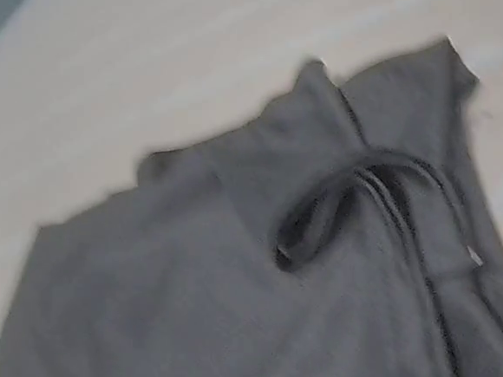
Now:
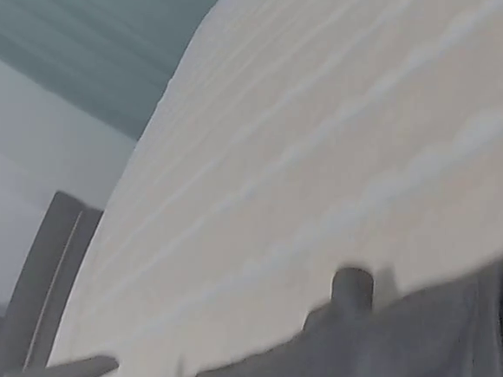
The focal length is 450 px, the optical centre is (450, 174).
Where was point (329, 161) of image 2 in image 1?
[278, 16]
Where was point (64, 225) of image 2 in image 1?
out of view
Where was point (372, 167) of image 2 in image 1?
[321, 17]
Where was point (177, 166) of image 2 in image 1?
[74, 39]
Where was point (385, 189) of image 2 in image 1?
[334, 28]
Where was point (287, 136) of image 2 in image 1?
[228, 3]
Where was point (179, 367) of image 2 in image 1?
[95, 180]
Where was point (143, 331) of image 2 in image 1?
[36, 171]
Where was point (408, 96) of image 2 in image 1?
out of view
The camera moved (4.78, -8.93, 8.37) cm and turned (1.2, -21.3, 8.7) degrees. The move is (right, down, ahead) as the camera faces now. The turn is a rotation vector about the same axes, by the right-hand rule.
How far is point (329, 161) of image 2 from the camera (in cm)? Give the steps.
Same point in image 1: (278, 16)
Lens distortion: too large to triangulate
Depth by eye ≈ 25.0 cm
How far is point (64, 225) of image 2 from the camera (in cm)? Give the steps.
Same point in image 1: out of view, so can't triangulate
Depth by eye ≈ 174.9 cm
